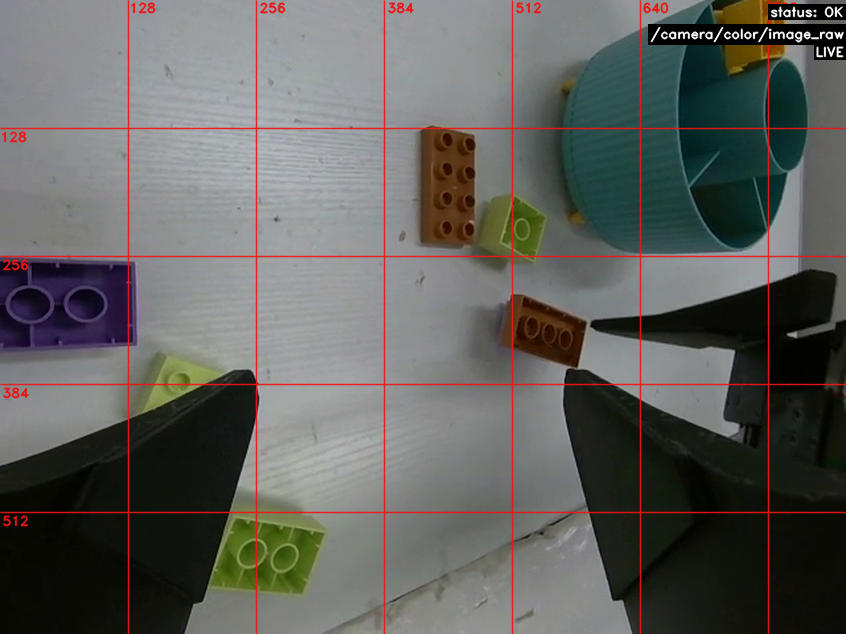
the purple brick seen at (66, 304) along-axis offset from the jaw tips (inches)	1.5
